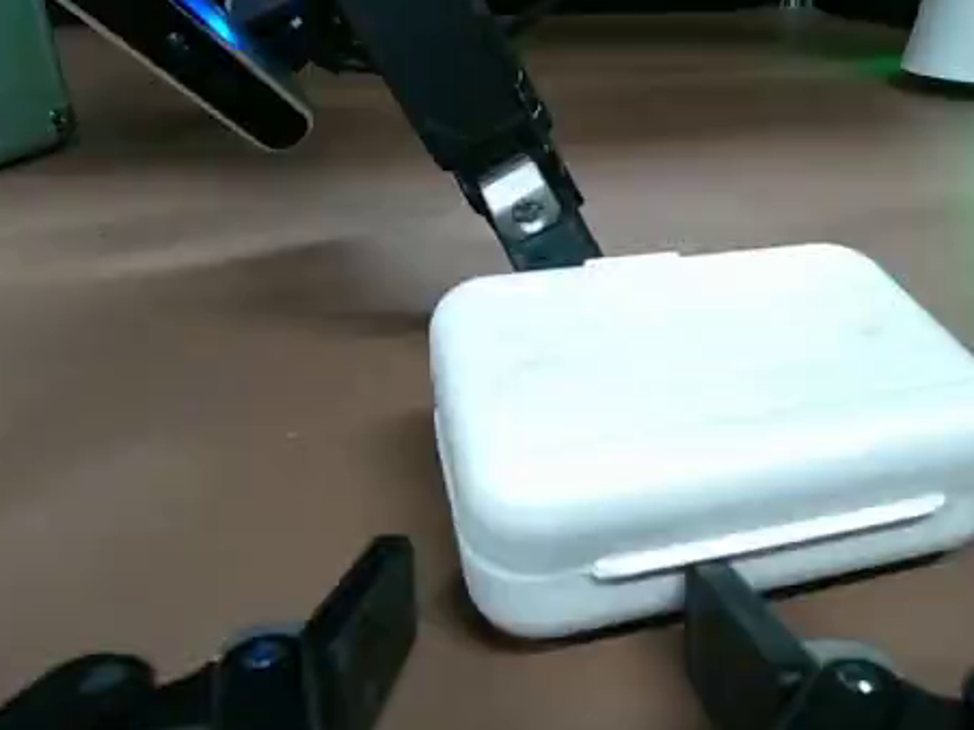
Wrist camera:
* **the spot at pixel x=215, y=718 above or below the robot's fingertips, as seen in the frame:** below
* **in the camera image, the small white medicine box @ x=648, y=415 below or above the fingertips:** above
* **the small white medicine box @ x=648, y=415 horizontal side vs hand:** right
